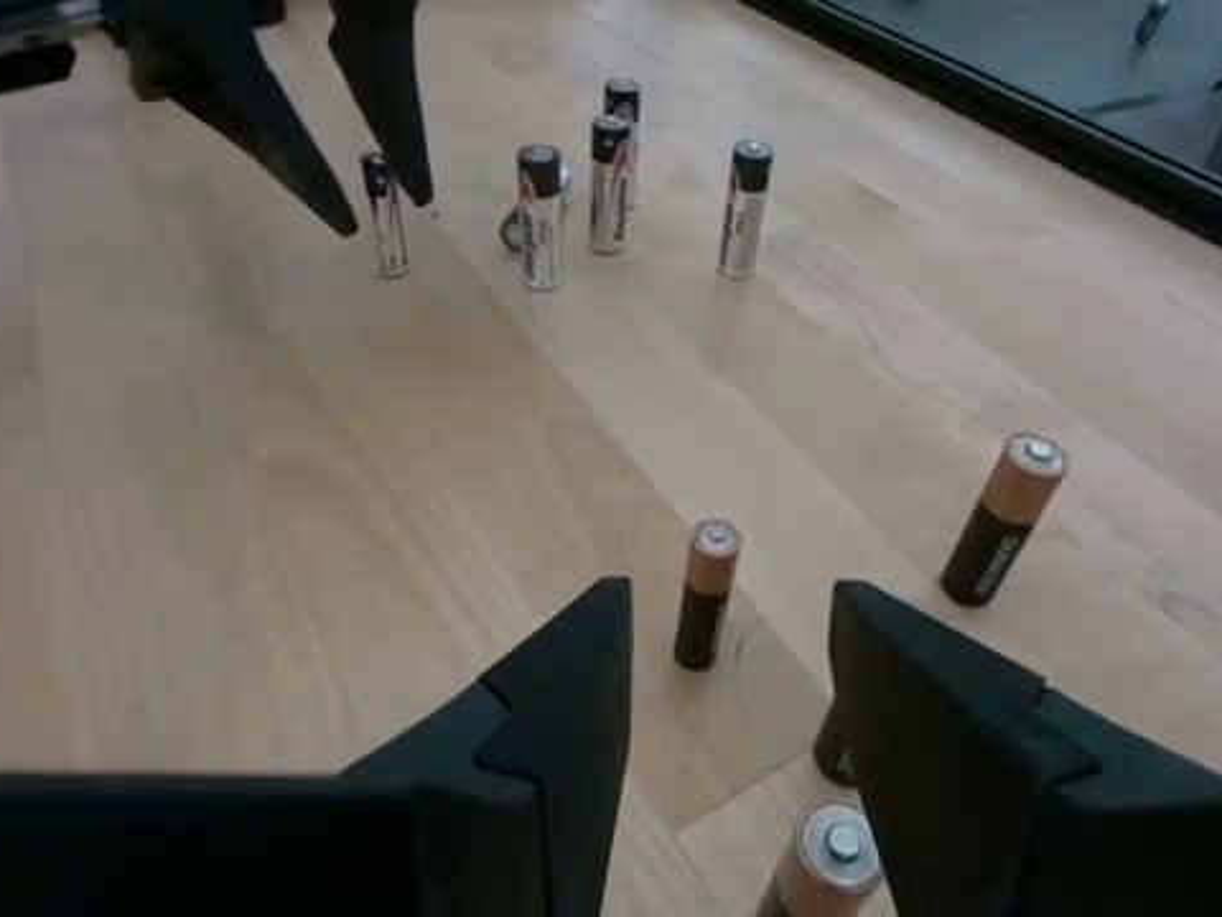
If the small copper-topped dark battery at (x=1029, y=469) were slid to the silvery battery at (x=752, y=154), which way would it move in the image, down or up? up
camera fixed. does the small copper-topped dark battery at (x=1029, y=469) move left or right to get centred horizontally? left
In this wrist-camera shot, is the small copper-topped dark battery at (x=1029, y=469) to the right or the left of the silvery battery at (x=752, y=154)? right
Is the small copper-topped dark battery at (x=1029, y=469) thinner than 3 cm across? yes
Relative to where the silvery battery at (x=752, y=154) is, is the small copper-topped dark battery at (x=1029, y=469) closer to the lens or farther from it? closer
